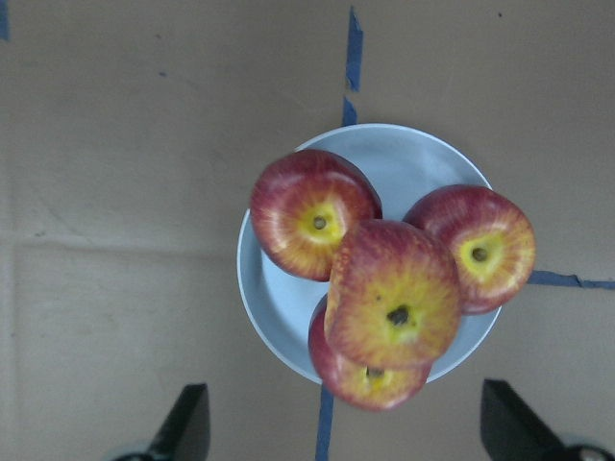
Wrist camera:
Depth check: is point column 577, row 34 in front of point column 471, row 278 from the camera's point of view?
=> no
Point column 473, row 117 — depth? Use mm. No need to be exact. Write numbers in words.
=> two hundred ninety-nine millimetres
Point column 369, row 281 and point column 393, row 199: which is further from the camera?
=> point column 393, row 199
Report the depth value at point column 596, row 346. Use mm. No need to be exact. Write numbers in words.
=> three hundred twenty-two millimetres
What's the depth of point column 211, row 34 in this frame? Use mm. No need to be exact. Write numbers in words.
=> two hundred ninety-one millimetres
